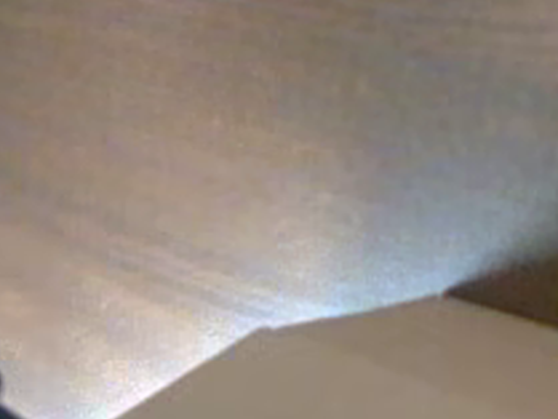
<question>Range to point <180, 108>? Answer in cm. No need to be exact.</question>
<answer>Around 52 cm.</answer>
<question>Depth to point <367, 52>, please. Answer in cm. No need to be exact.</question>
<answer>I'd say 41 cm.</answer>
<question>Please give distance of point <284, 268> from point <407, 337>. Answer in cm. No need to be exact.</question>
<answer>They're about 15 cm apart.</answer>
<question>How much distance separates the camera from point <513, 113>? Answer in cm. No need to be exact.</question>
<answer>35 cm.</answer>
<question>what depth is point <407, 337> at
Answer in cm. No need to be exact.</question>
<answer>About 33 cm from the camera.</answer>
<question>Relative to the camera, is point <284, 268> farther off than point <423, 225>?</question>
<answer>yes</answer>
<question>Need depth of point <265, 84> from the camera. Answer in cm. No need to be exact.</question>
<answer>That's 47 cm.</answer>
